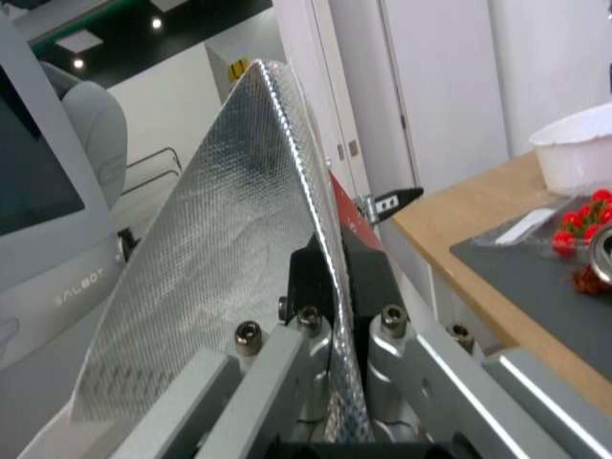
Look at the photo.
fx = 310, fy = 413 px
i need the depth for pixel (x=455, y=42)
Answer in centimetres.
116.7 centimetres.
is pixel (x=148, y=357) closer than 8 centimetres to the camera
No.
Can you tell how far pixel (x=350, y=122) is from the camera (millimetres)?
1100 millimetres.
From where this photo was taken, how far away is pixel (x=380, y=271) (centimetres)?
11.6 centimetres.
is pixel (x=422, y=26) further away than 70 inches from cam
No.
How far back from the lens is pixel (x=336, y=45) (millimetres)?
1067 millimetres.
